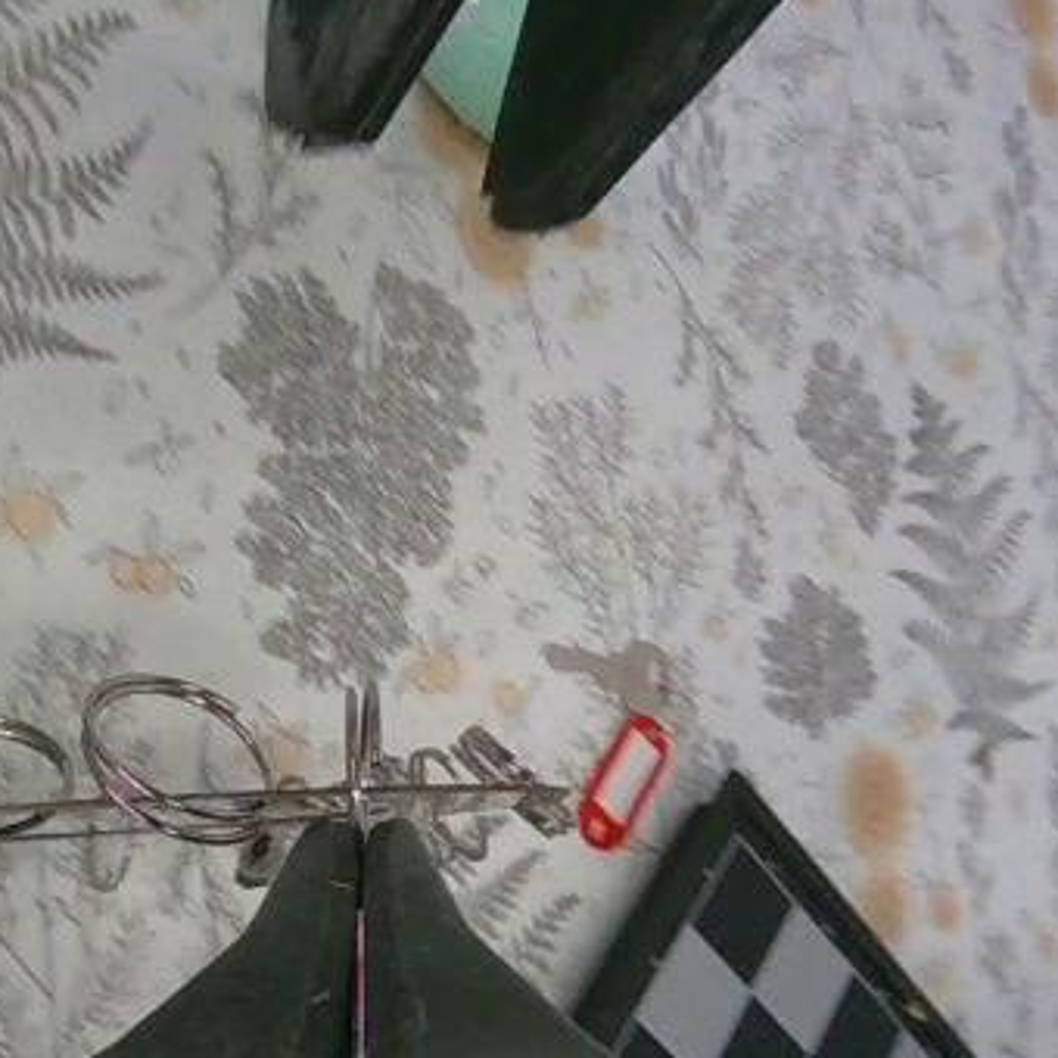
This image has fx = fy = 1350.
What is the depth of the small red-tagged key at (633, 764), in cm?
46.0
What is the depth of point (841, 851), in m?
0.493
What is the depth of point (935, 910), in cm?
51.9
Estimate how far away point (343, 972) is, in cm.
10.2
